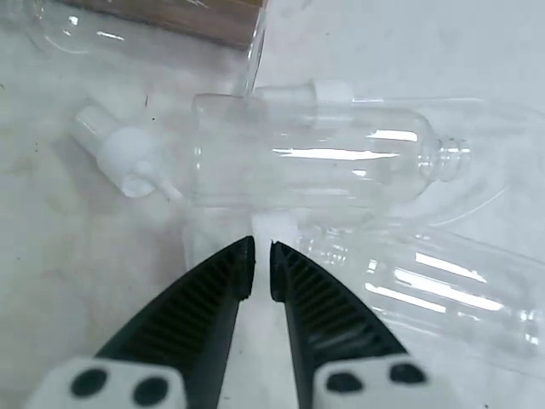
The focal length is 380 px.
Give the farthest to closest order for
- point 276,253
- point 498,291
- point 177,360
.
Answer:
point 498,291 → point 276,253 → point 177,360

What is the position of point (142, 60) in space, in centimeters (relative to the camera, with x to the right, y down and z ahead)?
(-6.5, -6.8, 18.1)

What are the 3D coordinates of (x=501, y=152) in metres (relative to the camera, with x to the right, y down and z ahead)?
(0.115, -0.027, 0.201)

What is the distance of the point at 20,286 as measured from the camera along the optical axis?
0.456 feet

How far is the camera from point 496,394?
158mm

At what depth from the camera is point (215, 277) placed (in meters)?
0.115

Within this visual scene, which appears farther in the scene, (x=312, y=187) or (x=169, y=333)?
(x=312, y=187)

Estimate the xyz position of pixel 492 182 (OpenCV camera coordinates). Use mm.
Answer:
(107, -11, 194)

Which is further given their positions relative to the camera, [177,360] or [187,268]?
[187,268]

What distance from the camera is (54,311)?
0.138m

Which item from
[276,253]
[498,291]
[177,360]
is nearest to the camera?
[177,360]

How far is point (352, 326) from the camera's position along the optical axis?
0.093m

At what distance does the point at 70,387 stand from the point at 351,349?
0.185 feet

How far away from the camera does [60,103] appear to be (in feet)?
0.546

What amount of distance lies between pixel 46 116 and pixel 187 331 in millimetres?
125

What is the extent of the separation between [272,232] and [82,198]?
0.254ft

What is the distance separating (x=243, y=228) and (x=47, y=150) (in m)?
0.087

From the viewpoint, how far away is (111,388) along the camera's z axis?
0.071 metres

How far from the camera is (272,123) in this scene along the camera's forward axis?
0.593 ft

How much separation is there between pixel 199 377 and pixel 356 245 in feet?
0.333

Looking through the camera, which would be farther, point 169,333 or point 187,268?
point 187,268

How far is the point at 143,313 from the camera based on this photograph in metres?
0.097

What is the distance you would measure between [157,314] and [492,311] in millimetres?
146
